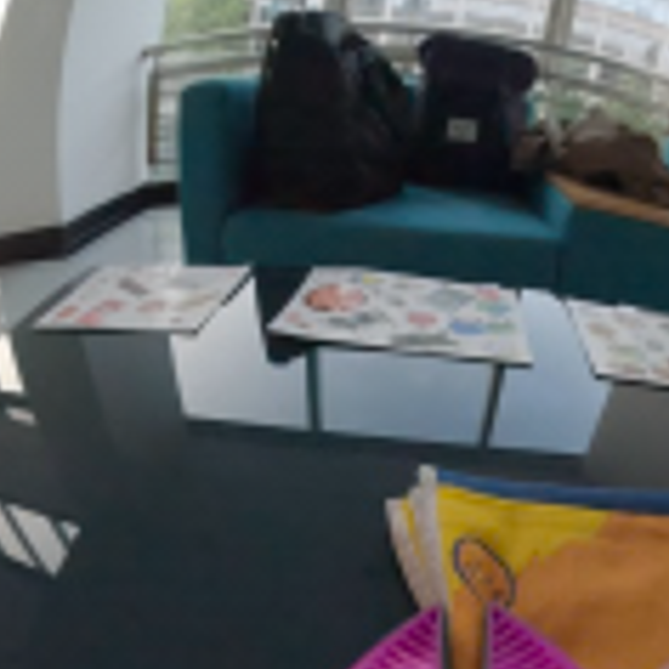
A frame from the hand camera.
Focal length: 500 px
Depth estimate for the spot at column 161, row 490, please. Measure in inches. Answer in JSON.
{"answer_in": 10.0}

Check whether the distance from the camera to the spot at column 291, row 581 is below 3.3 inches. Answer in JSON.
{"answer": false}

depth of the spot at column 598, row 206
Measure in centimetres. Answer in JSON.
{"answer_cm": 72.6}

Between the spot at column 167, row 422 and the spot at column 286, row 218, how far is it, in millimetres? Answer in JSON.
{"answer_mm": 607}

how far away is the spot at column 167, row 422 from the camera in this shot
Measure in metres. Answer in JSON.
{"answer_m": 0.307}

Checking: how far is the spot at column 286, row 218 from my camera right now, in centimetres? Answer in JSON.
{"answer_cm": 85.7}

